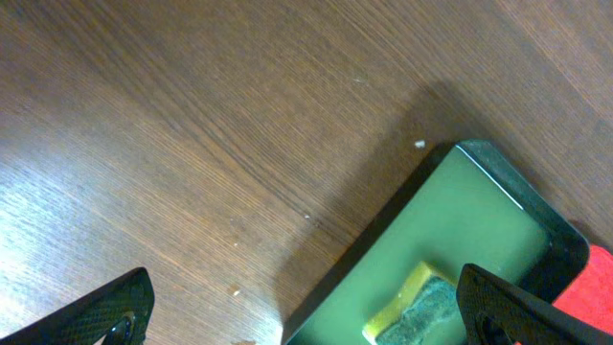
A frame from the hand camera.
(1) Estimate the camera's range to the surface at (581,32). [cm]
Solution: 29.7 cm.
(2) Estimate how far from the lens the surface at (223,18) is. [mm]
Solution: 256 mm.
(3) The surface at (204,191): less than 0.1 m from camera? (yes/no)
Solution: No.
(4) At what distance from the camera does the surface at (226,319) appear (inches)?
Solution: 11.9 in.
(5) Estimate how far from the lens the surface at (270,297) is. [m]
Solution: 0.303 m.
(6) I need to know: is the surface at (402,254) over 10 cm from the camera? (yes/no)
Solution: Yes.
